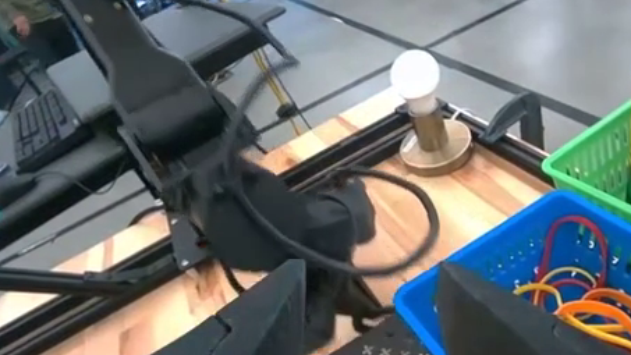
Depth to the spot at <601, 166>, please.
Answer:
about 27.2 cm
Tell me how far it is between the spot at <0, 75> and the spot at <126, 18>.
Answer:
about 545.1 cm
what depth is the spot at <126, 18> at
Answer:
about 35.2 cm
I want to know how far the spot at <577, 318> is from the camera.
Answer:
about 21.5 cm
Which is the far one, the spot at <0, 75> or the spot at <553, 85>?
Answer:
the spot at <0, 75>
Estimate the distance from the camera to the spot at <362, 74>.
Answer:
about 293.4 cm
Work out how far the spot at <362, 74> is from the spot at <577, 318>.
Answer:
about 282.1 cm
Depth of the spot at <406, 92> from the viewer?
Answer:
about 54.4 cm
